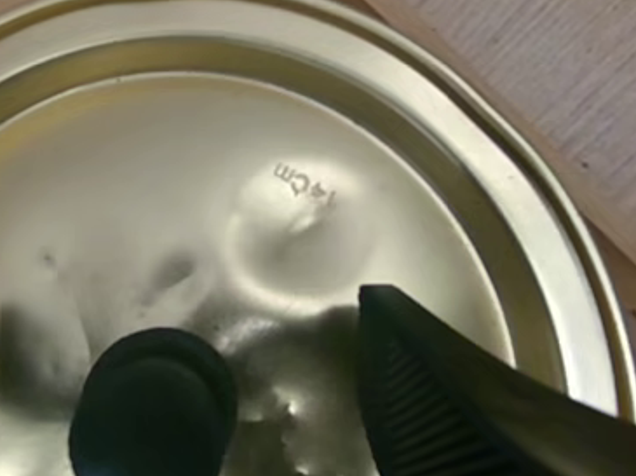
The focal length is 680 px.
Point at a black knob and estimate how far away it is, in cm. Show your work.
Position in the image: (154, 422)
Opposite edges: (78, 401), (225, 450)
Apparent size = sqrt((225 - 78)^2 + (450 - 401)^2) = 155 px
Actual size ≈ 2.3 cm
Depth = focal length * actual size / apparent size = 680 * 2.3 / 155 = 10.1 cm
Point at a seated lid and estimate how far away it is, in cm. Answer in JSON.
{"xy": [190, 166], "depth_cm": 13.8}
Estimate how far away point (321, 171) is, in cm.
13.8
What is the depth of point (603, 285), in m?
0.126
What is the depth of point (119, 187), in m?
0.137
